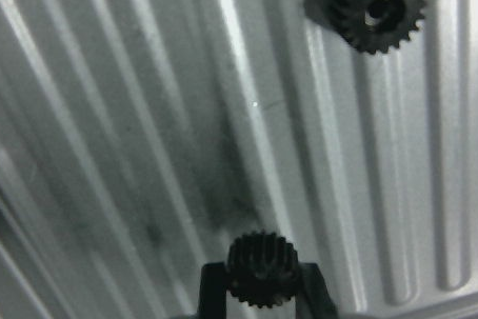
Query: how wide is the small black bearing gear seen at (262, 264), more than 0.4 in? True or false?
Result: True.
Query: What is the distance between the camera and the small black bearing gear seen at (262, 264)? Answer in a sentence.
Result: The camera is separated from the small black bearing gear seen at (262, 264) by 0.14 m.
